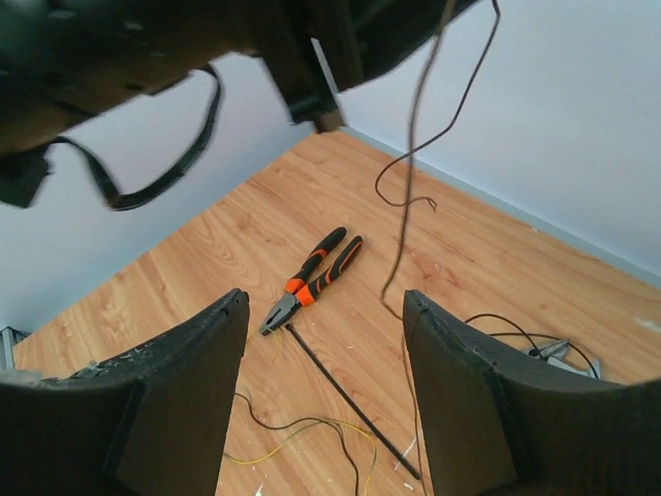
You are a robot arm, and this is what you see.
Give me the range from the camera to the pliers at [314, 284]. 56 centimetres.
